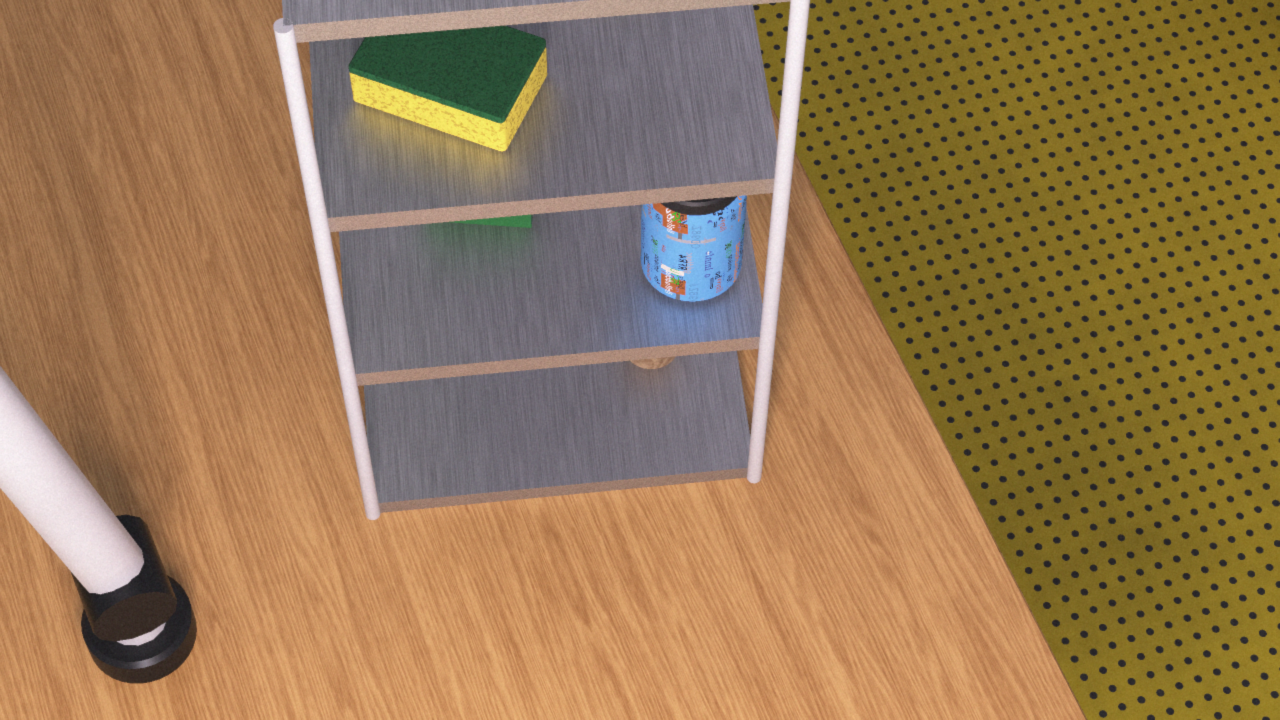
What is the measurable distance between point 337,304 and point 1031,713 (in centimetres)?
62.0

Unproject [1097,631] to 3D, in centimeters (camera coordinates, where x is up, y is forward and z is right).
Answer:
(-30.0, 271.7, 50.6)

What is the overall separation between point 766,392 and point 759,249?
266 millimetres

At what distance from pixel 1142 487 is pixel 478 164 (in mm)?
1397

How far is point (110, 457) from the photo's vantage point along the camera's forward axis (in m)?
1.98

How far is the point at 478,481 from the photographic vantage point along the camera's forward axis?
76.77 inches

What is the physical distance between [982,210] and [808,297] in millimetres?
998

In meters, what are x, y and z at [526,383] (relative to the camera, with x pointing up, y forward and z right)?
(-0.019, 1.997, -0.092)

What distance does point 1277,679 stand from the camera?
2.69 meters

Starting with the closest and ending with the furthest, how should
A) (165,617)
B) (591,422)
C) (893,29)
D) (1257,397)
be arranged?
(165,617)
(591,422)
(1257,397)
(893,29)

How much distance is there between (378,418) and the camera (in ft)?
6.49

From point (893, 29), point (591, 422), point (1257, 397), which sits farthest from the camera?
point (893, 29)

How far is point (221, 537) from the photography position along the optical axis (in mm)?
1941

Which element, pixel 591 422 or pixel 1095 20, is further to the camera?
pixel 1095 20

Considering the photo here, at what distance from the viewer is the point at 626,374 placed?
200.2cm

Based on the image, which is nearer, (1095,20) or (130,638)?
(130,638)

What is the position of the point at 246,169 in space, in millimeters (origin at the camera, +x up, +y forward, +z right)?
(165, 2127, -341)

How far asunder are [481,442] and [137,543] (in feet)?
0.99

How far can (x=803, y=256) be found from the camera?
2084 millimetres

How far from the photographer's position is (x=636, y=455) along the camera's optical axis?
196.3 cm

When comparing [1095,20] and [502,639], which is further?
[1095,20]

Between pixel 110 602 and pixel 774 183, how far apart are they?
57.2cm

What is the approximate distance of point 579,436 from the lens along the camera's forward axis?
77.64 inches
